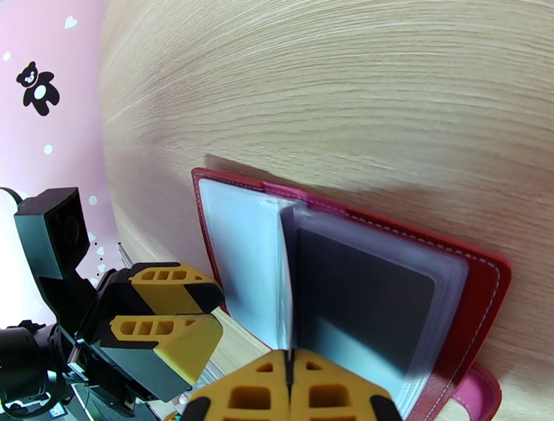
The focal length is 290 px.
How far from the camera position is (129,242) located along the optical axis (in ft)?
1.554

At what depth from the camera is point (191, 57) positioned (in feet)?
0.486

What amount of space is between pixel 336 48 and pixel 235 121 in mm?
66

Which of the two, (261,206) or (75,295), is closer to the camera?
(261,206)

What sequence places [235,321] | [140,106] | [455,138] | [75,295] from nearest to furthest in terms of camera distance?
[455,138], [75,295], [235,321], [140,106]

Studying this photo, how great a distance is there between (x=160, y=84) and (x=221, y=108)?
99mm

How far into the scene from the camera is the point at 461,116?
61mm

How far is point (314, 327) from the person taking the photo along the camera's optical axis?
0.115 meters

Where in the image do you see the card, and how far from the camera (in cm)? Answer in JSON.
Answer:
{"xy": [367, 291], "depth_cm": 8.8}

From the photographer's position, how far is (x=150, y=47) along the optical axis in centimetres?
19.6

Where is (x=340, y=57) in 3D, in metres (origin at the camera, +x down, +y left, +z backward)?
(-0.051, -0.017, -0.082)

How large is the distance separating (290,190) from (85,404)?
3.513ft

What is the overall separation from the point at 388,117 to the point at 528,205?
0.156 ft

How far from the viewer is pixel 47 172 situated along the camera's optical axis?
1.554ft

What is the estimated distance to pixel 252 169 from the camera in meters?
0.133

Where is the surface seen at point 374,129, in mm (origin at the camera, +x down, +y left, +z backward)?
(-27, -26, -82)

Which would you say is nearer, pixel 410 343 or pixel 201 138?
pixel 410 343

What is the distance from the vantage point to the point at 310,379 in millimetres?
71
